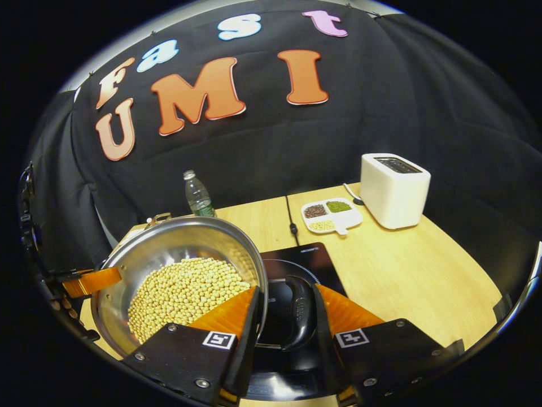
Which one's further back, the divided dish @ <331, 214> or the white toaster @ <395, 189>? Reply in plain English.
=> Of the divided dish @ <331, 214> and the white toaster @ <395, 189>, the one farther from the camera is the divided dish.
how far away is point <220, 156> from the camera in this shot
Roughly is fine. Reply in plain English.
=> The depth of point <220, 156> is 679 millimetres.
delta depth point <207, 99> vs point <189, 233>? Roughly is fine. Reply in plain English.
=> Compared with point <189, 233>, point <207, 99> is farther from the lens by 261 millimetres.
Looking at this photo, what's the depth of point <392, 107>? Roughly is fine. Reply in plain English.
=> Seen from the camera, point <392, 107> lies at a depth of 557 millimetres.
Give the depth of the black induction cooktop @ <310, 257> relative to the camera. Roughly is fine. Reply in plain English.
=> The range from the camera to the black induction cooktop @ <310, 257> is 331 millimetres.
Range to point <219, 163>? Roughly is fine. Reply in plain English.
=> Relative to the camera, point <219, 163> sits at a depth of 695 millimetres.
